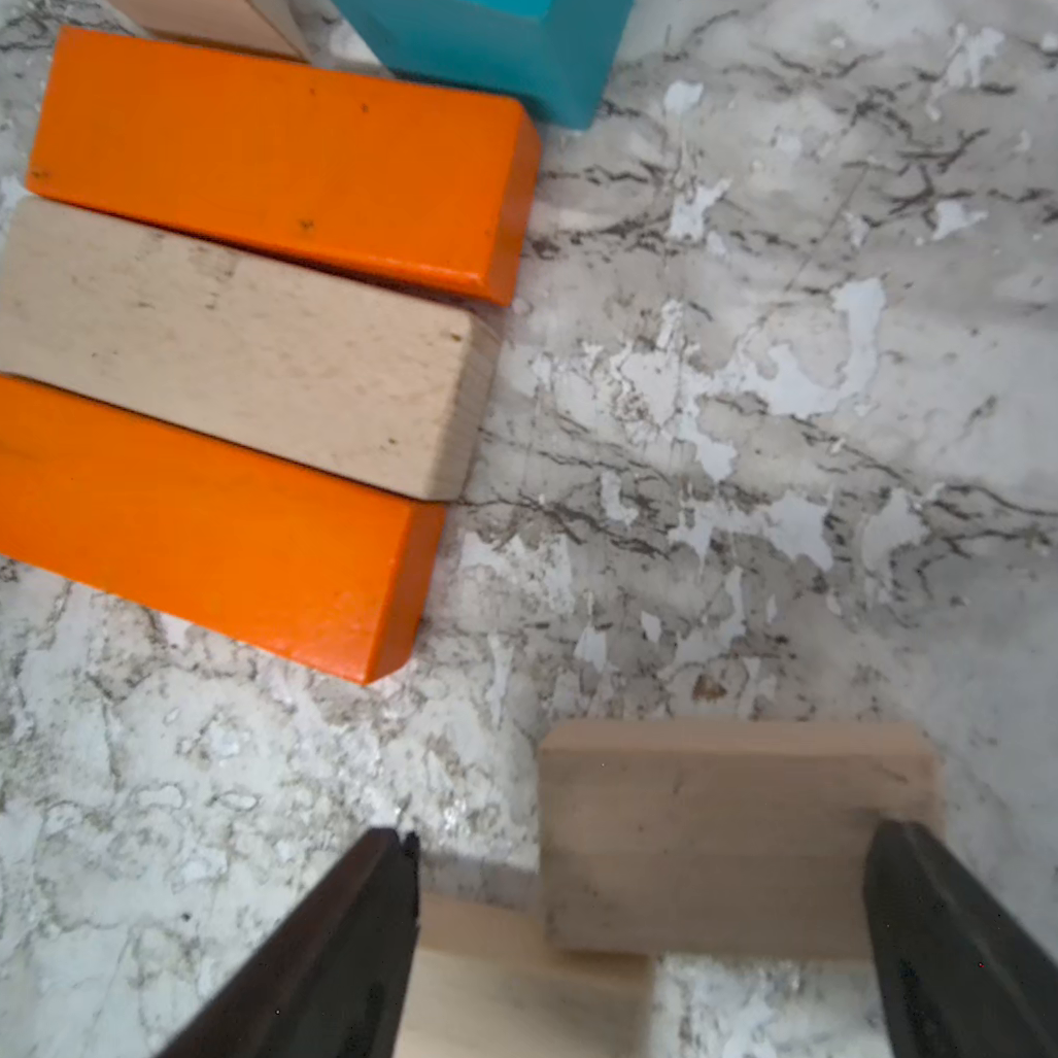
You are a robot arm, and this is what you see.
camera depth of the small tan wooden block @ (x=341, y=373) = 11 cm
